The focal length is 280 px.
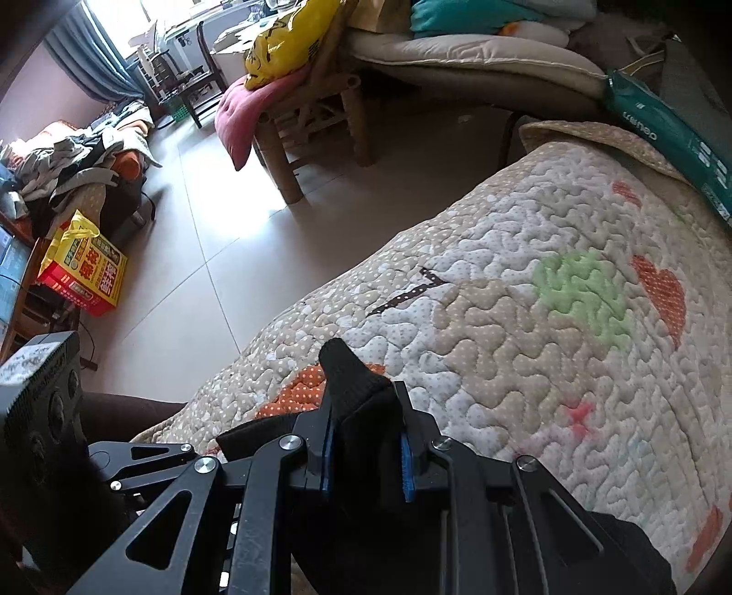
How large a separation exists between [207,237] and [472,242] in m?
0.841

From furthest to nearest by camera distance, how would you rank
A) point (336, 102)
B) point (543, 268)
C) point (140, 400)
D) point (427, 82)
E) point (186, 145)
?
point (186, 145), point (336, 102), point (427, 82), point (140, 400), point (543, 268)

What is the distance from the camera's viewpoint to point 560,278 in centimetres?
17.8

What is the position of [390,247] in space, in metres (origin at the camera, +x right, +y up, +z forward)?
(0.028, 0.068, 0.277)

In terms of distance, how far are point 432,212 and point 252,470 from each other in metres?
0.696

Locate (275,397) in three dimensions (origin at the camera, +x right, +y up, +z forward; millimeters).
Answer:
(-65, -62, 198)

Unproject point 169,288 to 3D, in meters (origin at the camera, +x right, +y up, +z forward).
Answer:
(-0.607, 0.083, 0.736)

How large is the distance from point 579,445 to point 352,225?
25.76 inches

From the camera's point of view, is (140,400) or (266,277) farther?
(266,277)

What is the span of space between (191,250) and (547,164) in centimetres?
94.1

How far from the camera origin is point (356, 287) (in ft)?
0.805

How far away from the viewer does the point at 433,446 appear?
0.078 meters

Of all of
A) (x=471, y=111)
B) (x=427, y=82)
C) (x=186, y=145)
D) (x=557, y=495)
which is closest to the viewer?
(x=557, y=495)

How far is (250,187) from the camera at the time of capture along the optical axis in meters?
0.838

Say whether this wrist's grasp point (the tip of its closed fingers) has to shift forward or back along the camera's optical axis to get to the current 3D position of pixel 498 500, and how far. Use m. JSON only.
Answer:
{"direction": "back", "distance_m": 0.068}

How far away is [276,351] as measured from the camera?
0.744 ft

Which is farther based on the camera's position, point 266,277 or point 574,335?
point 266,277

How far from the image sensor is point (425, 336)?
187 millimetres

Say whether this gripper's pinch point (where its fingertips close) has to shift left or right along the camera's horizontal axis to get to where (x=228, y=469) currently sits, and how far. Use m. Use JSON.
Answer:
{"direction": "left", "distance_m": 0.041}

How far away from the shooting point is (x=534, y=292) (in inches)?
7.04

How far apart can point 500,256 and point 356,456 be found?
0.600 ft

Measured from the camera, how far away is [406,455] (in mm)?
76

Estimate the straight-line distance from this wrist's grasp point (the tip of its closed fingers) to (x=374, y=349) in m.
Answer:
0.066

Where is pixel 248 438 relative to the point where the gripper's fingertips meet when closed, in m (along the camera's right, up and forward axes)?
(-0.058, -0.025, -0.007)

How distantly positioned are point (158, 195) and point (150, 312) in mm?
707

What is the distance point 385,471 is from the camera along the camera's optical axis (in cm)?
8.6

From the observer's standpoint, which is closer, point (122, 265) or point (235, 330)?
point (235, 330)
